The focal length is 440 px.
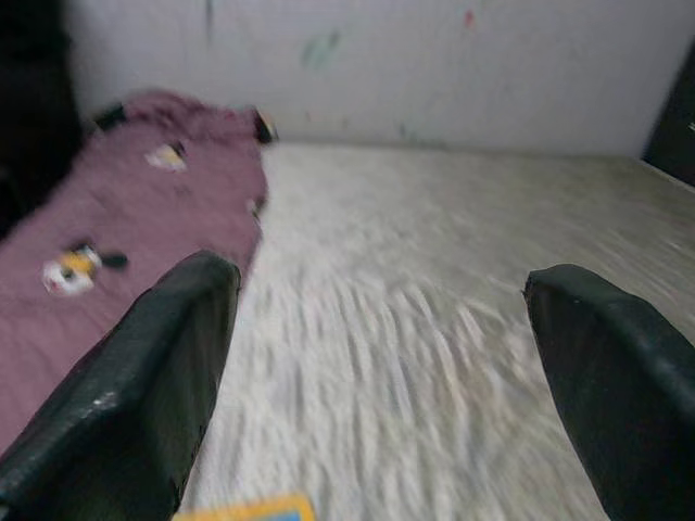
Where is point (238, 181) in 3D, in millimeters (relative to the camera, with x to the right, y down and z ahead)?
(-252, -167, 1003)

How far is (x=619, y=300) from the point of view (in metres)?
0.076

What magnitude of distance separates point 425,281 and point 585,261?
366 mm

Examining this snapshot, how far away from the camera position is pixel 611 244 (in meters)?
0.964

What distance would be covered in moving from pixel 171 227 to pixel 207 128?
0.491 metres

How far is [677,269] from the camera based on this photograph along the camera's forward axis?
898mm

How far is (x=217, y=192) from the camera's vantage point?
94.9cm

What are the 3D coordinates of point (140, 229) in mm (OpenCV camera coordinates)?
(-384, -47, 810)

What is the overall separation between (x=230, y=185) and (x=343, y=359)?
546 millimetres

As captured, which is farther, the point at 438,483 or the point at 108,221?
the point at 108,221

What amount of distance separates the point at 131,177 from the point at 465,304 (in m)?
0.750

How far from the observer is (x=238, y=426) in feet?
1.663

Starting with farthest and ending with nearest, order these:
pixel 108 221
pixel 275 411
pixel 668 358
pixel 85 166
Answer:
pixel 85 166 > pixel 108 221 > pixel 275 411 > pixel 668 358

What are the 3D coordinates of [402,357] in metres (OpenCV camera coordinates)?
(0.075, 0.144, 0.619)

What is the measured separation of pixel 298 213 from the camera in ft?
3.159

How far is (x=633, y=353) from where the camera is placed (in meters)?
0.067

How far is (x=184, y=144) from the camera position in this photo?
1.122 m

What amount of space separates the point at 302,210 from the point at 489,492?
2.209 ft

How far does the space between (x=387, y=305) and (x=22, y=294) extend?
54.8cm

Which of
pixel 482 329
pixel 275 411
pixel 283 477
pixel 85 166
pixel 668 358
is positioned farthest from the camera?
pixel 85 166

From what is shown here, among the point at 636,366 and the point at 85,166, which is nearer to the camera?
the point at 636,366

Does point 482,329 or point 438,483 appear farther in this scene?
point 482,329

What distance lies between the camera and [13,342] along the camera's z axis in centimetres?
56.2
